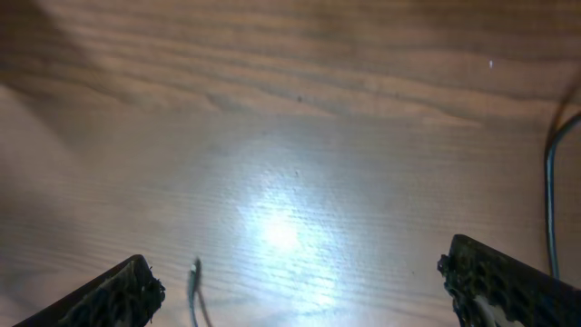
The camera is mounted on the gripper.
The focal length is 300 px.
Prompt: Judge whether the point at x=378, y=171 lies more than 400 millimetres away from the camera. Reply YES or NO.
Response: NO

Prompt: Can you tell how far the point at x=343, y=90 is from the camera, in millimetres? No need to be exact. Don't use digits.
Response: two hundred twenty-two millimetres

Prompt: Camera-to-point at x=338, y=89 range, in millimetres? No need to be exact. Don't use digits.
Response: two hundred twenty-two millimetres

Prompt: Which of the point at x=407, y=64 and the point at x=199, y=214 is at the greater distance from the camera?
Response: the point at x=199, y=214

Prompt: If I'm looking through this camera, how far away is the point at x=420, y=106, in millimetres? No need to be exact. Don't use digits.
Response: two hundred seventeen millimetres

